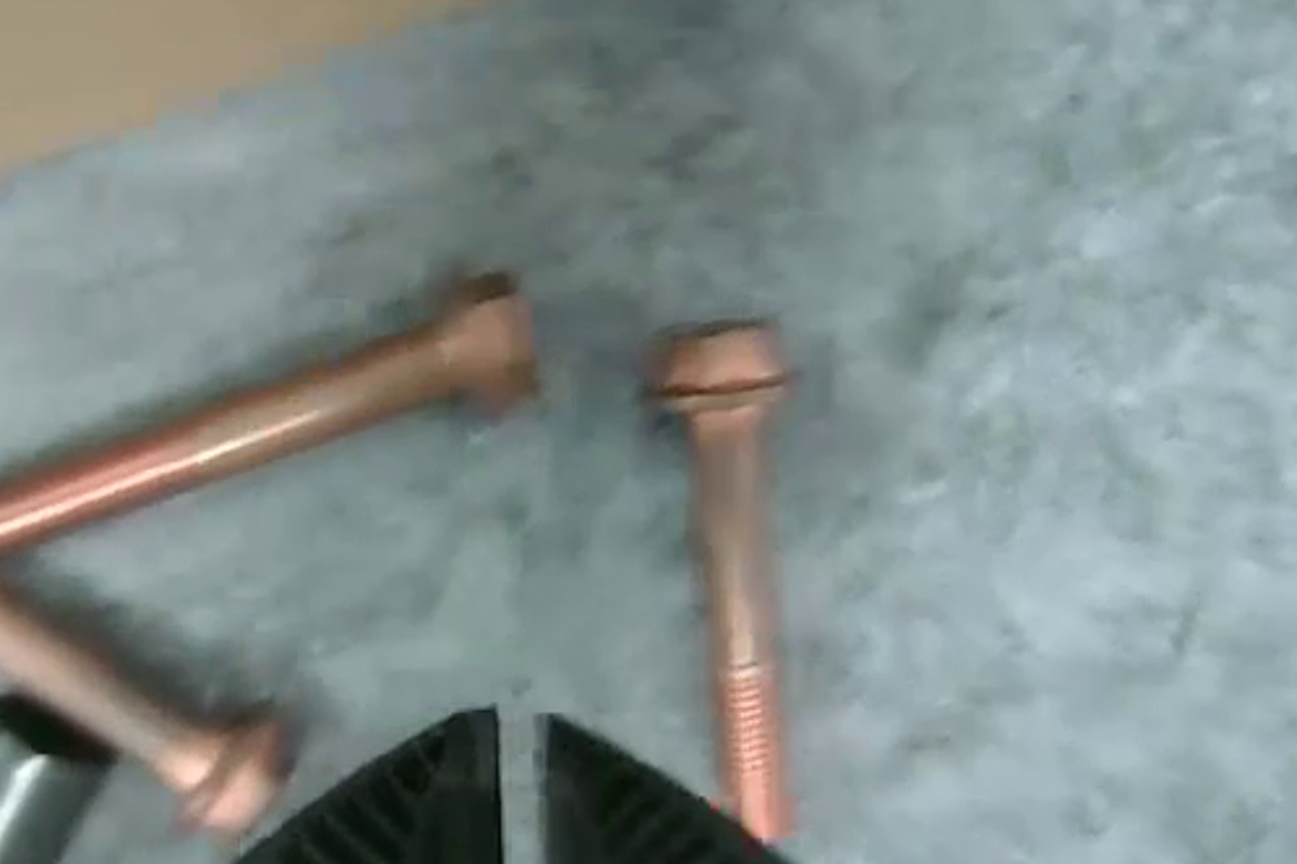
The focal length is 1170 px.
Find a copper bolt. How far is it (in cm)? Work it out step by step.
Location: (473, 351)
Endpoints: (6, 549), (527, 329)
Apparent span = sqrt((527 - 6)^2 + (549 - 329)^2) = 566 px
Physical span ≈ 7.2 cm
Distance = focal length * physical span / apparent span = 1170 * 7.2 / 566 = 14.9 cm
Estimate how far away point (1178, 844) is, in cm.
18.3
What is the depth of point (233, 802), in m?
0.15
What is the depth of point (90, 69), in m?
0.12
